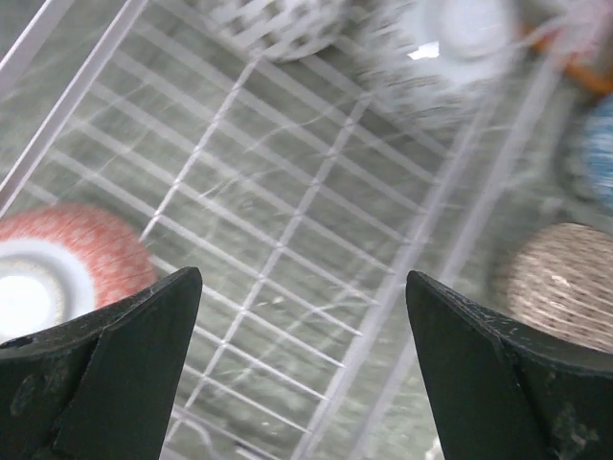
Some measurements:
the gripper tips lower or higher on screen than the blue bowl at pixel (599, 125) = lower
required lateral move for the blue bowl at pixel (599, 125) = right
